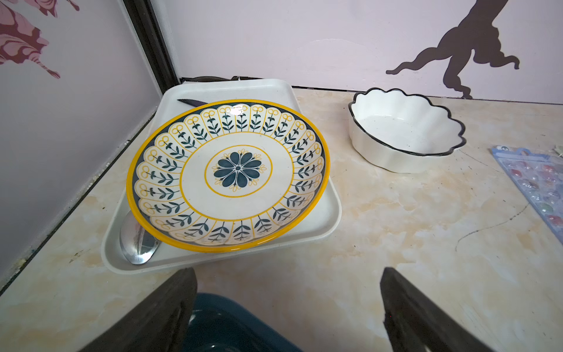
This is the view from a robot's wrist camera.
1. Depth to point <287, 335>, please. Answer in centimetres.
13.9
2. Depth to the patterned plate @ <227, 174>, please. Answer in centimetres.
22.5
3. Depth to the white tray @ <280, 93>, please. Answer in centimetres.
36.7
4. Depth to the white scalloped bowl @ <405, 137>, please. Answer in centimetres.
28.7
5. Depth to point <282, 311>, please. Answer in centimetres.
14.9
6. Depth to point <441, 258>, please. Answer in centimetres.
18.0
